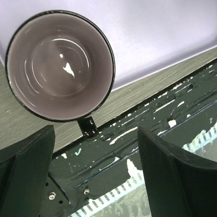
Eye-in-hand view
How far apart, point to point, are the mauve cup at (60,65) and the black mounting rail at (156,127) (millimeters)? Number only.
176
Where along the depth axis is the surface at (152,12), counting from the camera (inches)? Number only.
9.3
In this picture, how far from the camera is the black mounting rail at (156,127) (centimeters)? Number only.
28.8
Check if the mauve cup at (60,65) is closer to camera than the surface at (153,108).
yes
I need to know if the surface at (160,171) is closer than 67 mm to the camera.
no
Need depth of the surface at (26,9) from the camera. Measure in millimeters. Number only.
197
